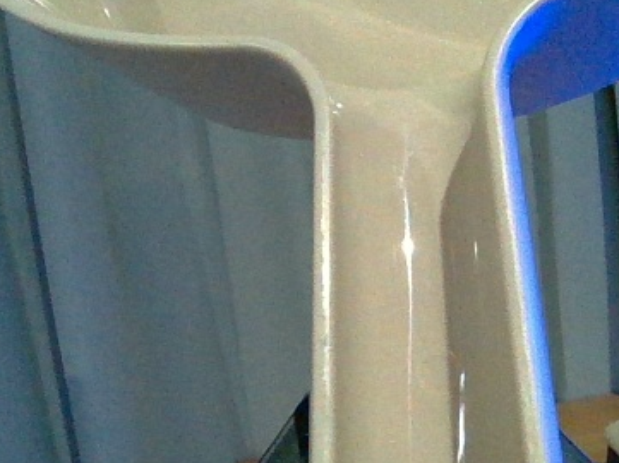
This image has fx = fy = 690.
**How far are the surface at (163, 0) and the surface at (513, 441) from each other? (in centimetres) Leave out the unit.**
17.6

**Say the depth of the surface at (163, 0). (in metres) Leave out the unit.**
0.209

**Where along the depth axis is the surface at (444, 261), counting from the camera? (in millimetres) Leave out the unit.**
101

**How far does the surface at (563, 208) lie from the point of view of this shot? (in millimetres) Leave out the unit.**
817

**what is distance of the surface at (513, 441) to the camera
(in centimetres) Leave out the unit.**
7.2

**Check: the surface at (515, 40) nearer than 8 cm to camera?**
No

